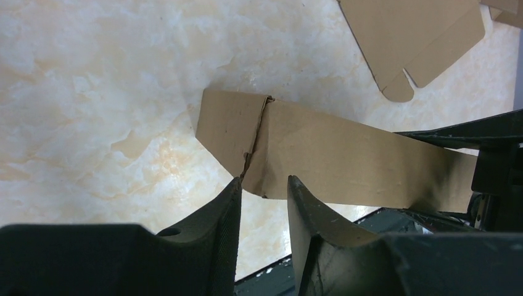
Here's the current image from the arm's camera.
For alignment with the paper box @ (364, 166), is a rightward move of the end effector required? True or false?
true
Moving forward 0.72 inches along where it's aimed, does the hand stay short of the paper box @ (364, 166)? True or false?
true
